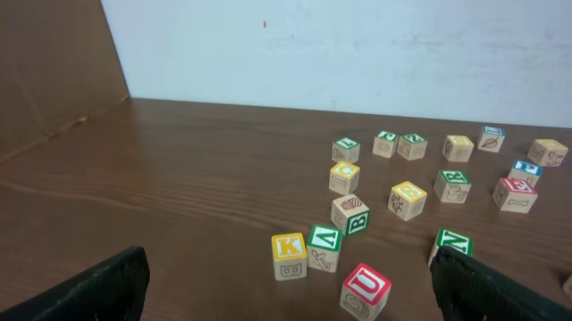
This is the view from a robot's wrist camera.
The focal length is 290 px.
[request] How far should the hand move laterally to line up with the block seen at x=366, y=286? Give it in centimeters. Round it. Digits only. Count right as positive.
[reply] 6
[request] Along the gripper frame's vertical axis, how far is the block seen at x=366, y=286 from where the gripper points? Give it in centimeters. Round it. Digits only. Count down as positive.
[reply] 12
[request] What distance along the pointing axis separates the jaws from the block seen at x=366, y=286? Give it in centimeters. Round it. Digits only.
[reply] 10
